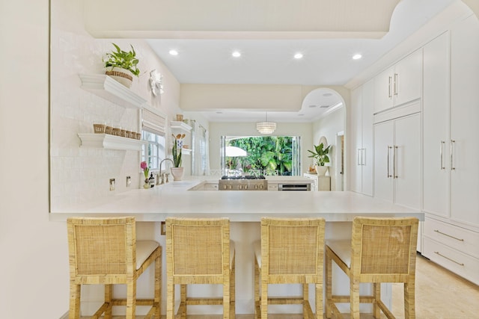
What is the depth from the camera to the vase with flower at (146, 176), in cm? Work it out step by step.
Opposite edges: (143, 160), (147, 188)
Actual span parallel to the image plane: about 31.2 cm
Span in the image = sqrt((147 - 143)^2 + (188 - 160)^2) = 28 px
Focal length: about 260 px
Depth = focal length * actual span / span in the image = 260 * 31.2 / 28 = 289.7 cm
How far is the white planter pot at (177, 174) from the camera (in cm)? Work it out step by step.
Opposite edges: (177, 167), (177, 181)
Actual span parallel to the image plane: about 20.5 cm
Span in the image = 181 - 167 = 14 px
Depth = focal length * actual span / span in the image = 260 * 20.5 / 14 = 380.7 cm
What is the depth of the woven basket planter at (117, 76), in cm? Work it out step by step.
Opposite edges: (105, 67), (132, 83)
Actual span parallel to the image plane: about 24.4 cm
Span in the image = sqrt((132 - 105)^2 + (83 - 67)^2) = 31 px
Depth = focal length * actual span / span in the image = 260 * 24.4 / 31 = 204.6 cm
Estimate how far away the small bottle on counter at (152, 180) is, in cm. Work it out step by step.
Opposite edges: (151, 172), (151, 187)
Actual span parallel to the image plane: about 18.1 cm
Span in the image = 187 - 172 = 15 px
Depth = focal length * actual span / span in the image = 260 * 18.1 / 15 = 313.7 cm
